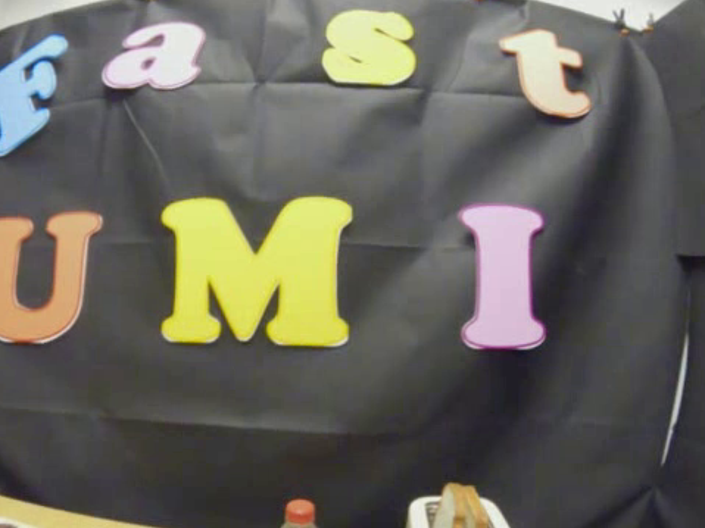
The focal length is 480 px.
- Roughly how far is the spot at pixel 390,281 from the spot at pixel 75,516 in the actual scene, in inches? Just the number.
= 30.1
- What depth does the camera see the spot at pixel 75,516 at, in inches? Just the number.
= 24.7
- The spot at pixel 250,224 is how far from the camera, in inches? Just the number.
= 33.7
- Tell me the distance from the camera to the spot at pixel 398,71. Use inches. Just the number.
= 36.5
- What distance is the spot at pixel 545,144 from the camera at, in inches? Just the number.
= 34.7
- What's the z-distance of the spot at pixel 205,241 from the camera, in inches? Just the number.
= 33.3
